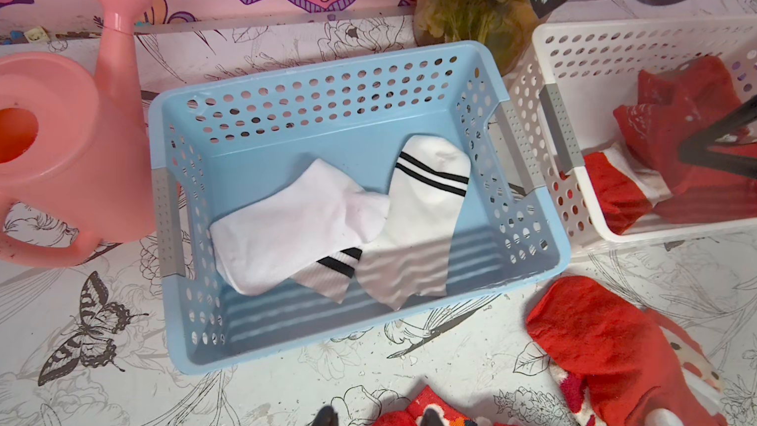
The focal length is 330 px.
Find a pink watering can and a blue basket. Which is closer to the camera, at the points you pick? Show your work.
Pink watering can: at (40, 130), depth: about 21.4 cm
Blue basket: at (238, 134), depth: about 33.1 cm
Depths: 21.4 < 33.1
Answer: pink watering can
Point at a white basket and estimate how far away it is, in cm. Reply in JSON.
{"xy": [590, 57], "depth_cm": 36.6}
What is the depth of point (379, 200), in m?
0.323
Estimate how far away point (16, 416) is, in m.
0.268
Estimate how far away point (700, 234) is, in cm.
27.6
